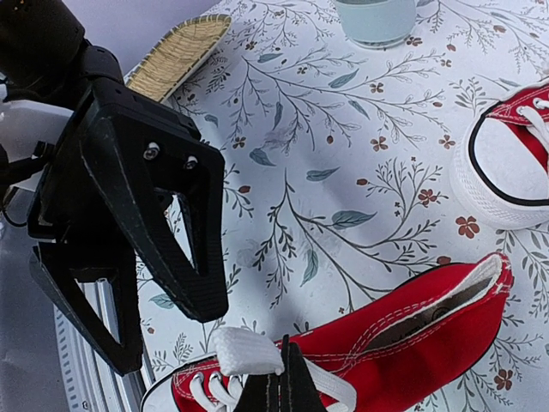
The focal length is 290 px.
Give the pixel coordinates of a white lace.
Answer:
(244, 350)

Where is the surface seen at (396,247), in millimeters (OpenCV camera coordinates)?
(81, 29, 182)

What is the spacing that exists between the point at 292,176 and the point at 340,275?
90 mm

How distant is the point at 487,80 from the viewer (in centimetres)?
19.6

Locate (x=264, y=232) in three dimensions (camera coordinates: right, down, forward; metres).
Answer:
(-0.009, 0.022, 0.228)

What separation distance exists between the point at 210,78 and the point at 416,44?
0.825 feet

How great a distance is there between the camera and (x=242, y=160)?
0.878 ft

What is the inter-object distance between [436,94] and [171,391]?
30.2 centimetres

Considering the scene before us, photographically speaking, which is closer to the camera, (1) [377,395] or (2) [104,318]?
(1) [377,395]

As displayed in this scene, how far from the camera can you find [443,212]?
0.177 meters

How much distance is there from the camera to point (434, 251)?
0.170 m

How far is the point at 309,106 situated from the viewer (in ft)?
0.858

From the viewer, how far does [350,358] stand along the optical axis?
0.386 ft

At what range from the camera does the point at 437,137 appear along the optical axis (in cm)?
19.8

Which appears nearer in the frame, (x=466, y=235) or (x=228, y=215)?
(x=466, y=235)

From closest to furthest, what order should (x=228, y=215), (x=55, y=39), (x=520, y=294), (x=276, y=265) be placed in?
1. (x=55, y=39)
2. (x=520, y=294)
3. (x=276, y=265)
4. (x=228, y=215)

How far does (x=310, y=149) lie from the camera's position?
241mm

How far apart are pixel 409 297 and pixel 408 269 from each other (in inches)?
2.47
